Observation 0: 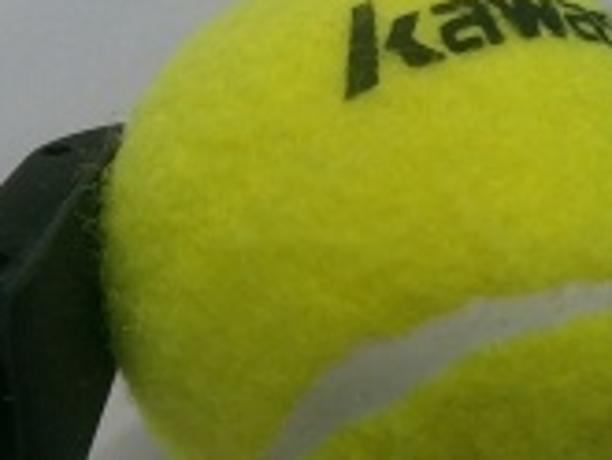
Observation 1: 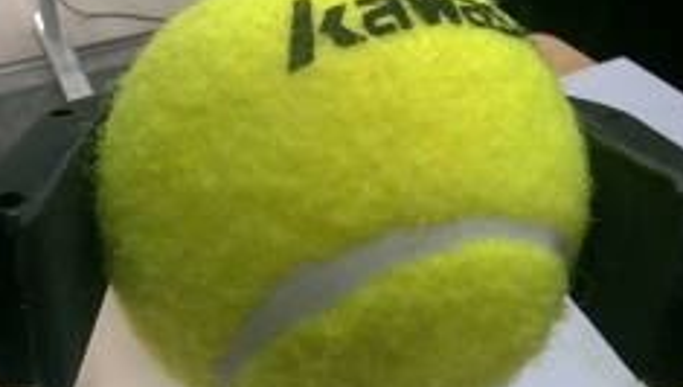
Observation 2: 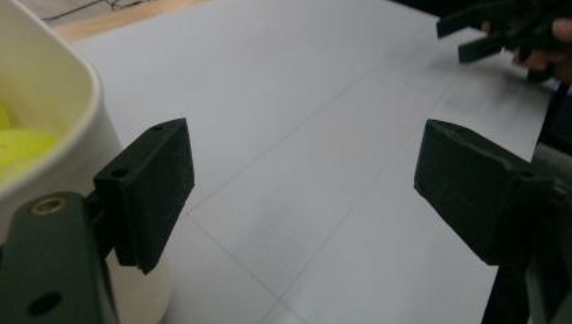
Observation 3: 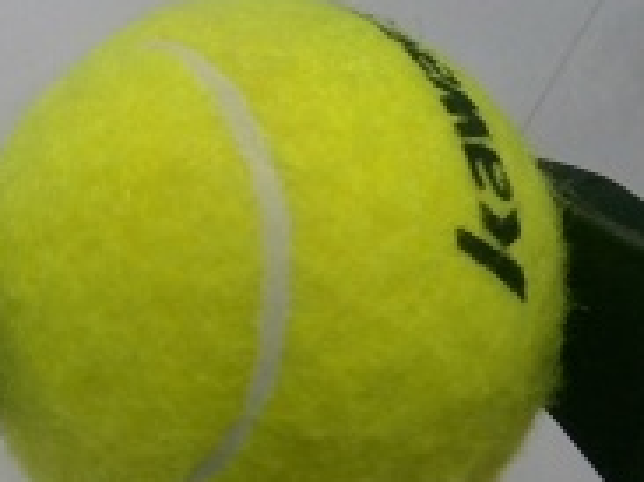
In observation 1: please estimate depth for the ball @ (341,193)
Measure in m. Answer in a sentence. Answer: The ball @ (341,193) appears at a camera distance of 0.073 m.
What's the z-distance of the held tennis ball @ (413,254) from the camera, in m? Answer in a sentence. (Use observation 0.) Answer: The depth at the held tennis ball @ (413,254) is 0.070 m.
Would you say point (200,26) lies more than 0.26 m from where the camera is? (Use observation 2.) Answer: yep
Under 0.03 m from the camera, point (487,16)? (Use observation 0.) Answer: nope
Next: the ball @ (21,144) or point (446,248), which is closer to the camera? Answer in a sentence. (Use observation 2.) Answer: Of the ball @ (21,144) and point (446,248), the lower depth value goes to the ball @ (21,144).
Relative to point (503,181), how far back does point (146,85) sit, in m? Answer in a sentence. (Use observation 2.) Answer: Subtracting the depth of point (503,181) from that of point (146,85) gives 0.257 m.
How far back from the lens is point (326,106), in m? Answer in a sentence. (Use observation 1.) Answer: The camera sees point (326,106) at a depth of 0.073 m.
